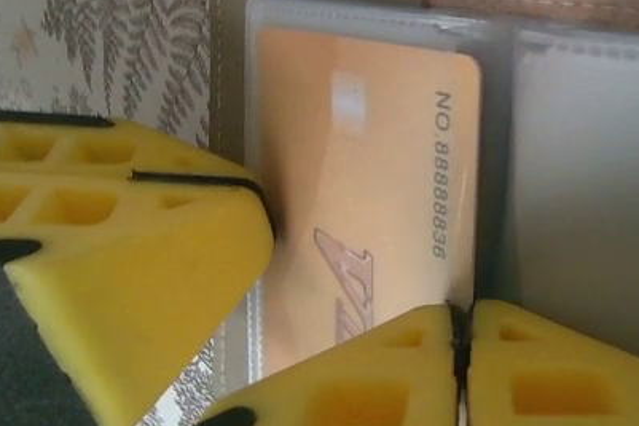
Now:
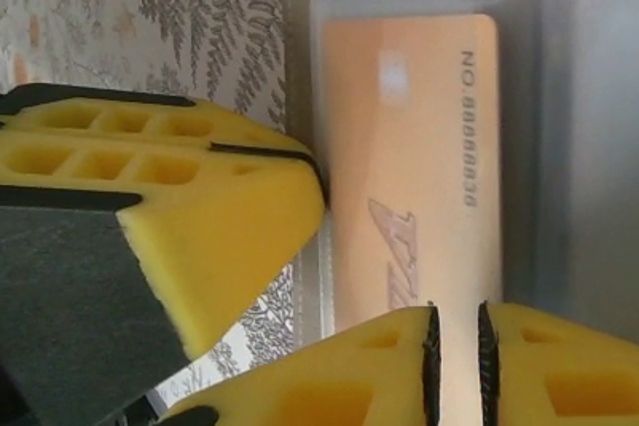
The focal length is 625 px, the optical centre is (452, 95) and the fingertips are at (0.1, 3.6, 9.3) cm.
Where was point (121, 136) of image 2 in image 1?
[17, 166]
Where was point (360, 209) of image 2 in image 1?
[304, 240]
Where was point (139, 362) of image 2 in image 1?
out of view
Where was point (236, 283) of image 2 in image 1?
[168, 340]
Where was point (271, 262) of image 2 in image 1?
[212, 311]
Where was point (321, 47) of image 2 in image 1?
[256, 55]
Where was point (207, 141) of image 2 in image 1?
[128, 168]
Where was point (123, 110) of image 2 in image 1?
[21, 134]
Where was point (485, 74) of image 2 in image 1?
[463, 120]
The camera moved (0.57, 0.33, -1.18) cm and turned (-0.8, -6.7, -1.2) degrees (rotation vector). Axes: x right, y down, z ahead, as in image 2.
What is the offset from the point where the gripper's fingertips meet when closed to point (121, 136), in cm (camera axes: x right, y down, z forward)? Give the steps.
Same point in image 1: (17, 166)
Lens distortion: small
Without the rotation = (17, 166) rotated by (0.8, 6.7, 1.2) degrees = (117, 145)
Shift in y = 145 - 136 = 9 px, too small to triangulate
Estimated depth ≈ 12.9 cm
Right of the camera = (x - centre x) · depth / focal length = (121 - 452) · 12.9 / 625 = -6.8 cm
Down from the camera = (y - centre y) · depth / focal length = (136 - 95) · 12.9 / 625 = 0.8 cm
From the fingertips = (right, down, depth) - fingertips = (-6.8, 0.8, 12.9) - (0.1, 3.6, 9.3) = (-6.9, -2.8, 3.6) cm
Between the fingers? no
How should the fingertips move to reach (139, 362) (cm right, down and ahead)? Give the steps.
Same point in image 1: out of view, so can't triangulate
Estimated depth ≈ 11.5 cm
Right of the camera = (x - centre x) · depth / focal length = (139 - 452) · 11.5 / 625 = -5.8 cm
Down from the camera = (y - centre y) · depth / focal length = (362 - 95) · 11.5 / 625 = 4.9 cm
From the fingertips = (right, down, depth) - fingertips = (-5.8, 4.9, 11.5) - (0.1, 3.6, 9.3) = (-5.9, 1.3, 2.2) cm
Between the fingers? no
